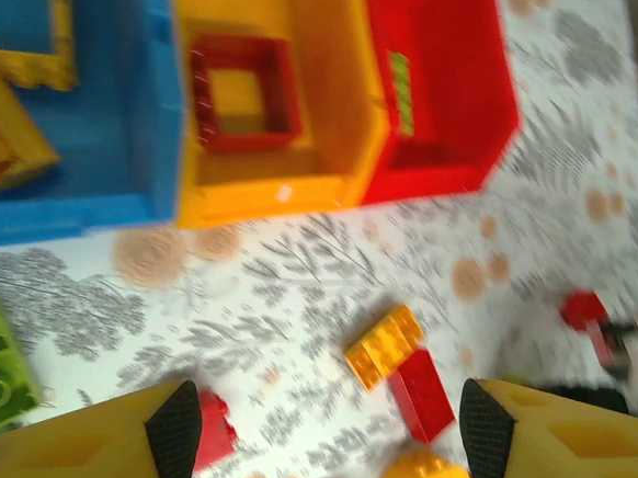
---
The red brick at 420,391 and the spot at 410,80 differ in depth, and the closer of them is the red brick at 420,391.
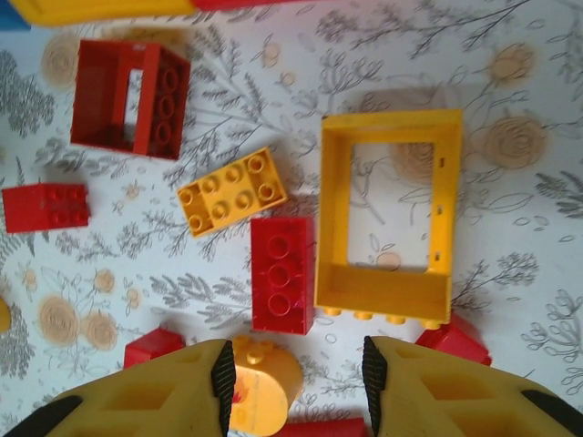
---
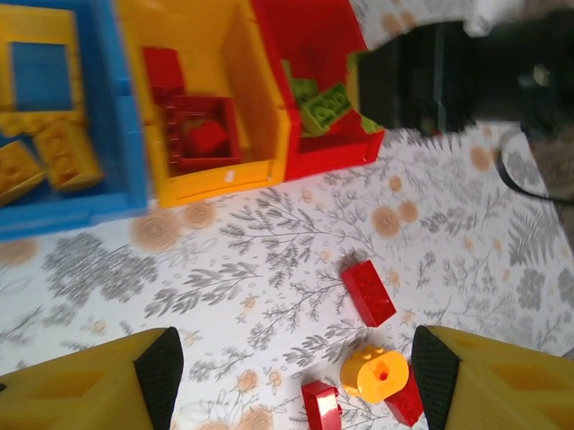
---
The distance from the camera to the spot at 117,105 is 22.1 cm.
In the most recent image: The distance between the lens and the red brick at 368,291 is 36.6 cm.
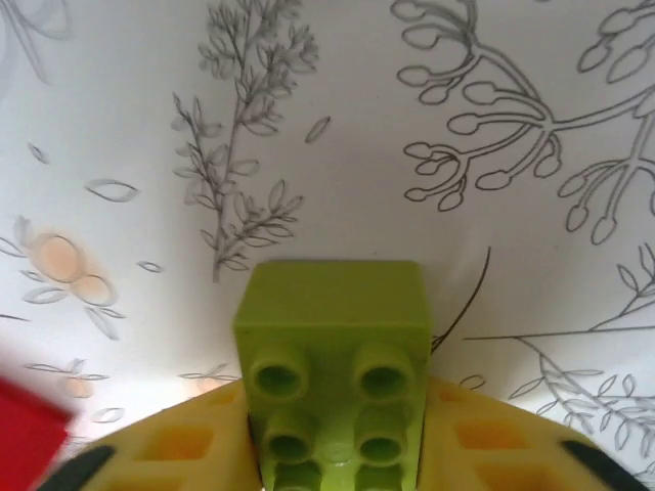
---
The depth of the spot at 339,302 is 6.9 cm.
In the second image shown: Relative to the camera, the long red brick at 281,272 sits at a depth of 19.6 cm.
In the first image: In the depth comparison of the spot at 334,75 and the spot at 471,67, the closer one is the spot at 334,75.
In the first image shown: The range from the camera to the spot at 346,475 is 30.1 cm.
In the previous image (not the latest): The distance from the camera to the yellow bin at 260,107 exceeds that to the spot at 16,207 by 10.1 cm.
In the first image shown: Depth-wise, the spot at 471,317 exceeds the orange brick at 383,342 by 6.6 cm.
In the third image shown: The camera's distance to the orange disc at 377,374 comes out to 33.6 cm.
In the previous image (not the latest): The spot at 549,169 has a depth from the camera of 62.5 cm.
